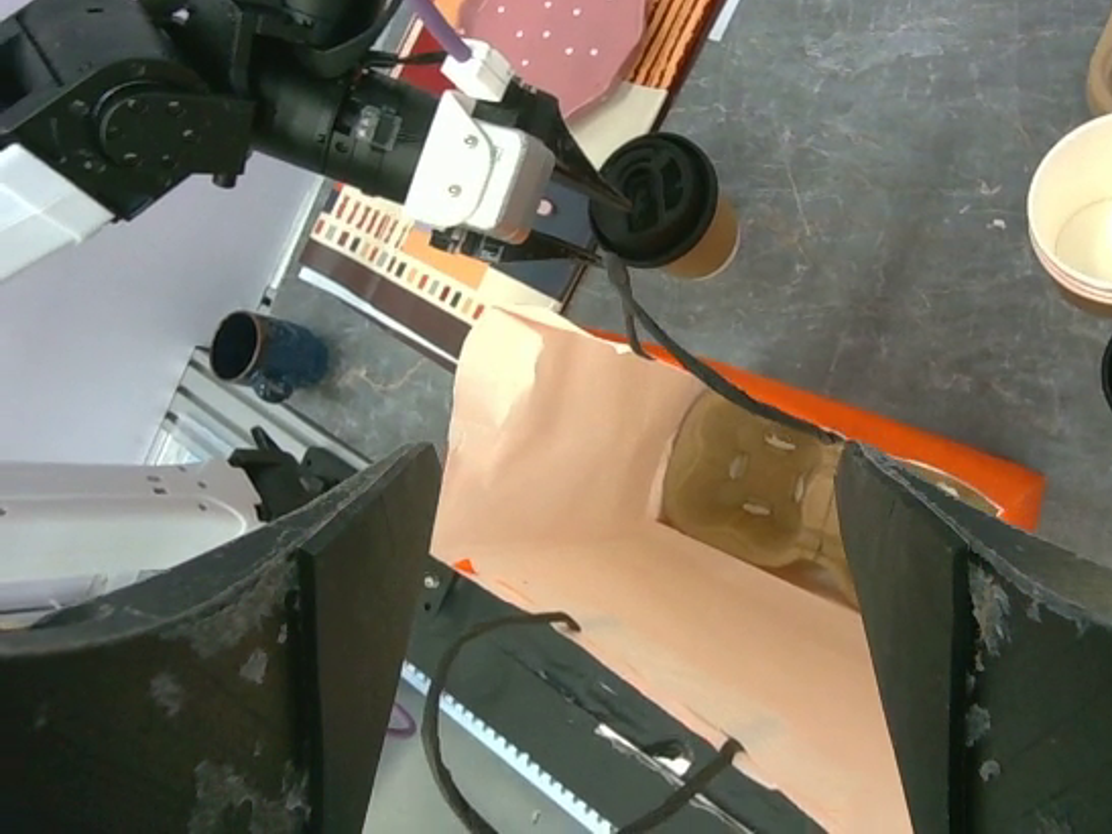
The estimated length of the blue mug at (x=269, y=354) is 3.8 inches.
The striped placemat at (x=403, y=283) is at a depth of 27.9 inches.
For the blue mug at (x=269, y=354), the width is 2.5 inches.
